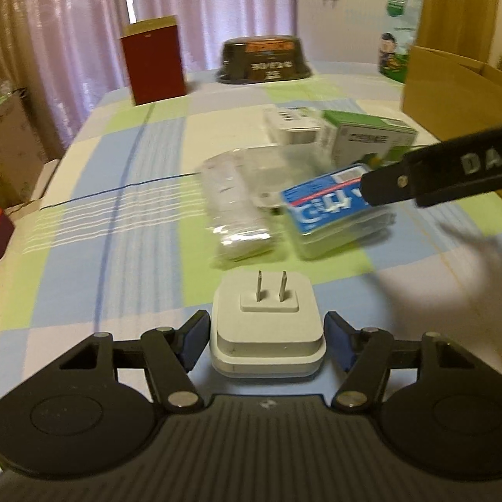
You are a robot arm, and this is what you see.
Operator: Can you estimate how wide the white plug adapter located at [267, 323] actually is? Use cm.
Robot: Somewhere near 5.4 cm.
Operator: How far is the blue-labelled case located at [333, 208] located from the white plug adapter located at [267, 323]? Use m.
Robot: Roughly 0.109 m.
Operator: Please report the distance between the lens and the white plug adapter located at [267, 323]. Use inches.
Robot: The depth is 5.3 in.
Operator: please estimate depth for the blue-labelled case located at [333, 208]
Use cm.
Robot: Close to 20.8 cm.
